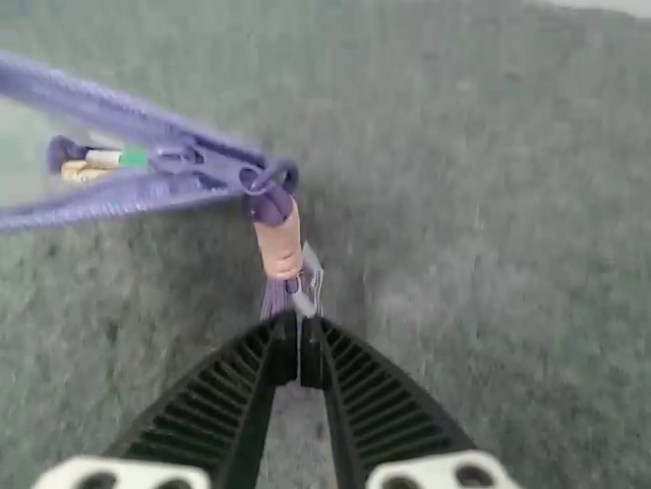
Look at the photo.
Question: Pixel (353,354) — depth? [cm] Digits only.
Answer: 11.4

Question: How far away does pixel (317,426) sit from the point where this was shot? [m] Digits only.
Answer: 0.241

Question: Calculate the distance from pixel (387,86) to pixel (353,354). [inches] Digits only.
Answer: 11.4

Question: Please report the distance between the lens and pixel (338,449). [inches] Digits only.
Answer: 3.5

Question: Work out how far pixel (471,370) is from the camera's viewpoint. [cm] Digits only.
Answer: 25.3

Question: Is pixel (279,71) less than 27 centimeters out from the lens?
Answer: No.

